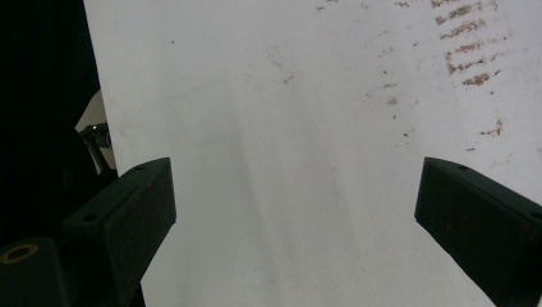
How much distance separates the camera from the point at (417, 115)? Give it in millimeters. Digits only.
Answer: 175
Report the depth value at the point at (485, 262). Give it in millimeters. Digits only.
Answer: 71
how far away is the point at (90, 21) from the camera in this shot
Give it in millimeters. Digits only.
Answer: 186
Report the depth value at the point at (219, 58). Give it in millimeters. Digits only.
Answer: 181
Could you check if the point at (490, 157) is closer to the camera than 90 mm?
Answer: No.
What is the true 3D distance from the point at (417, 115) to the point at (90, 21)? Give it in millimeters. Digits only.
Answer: 224
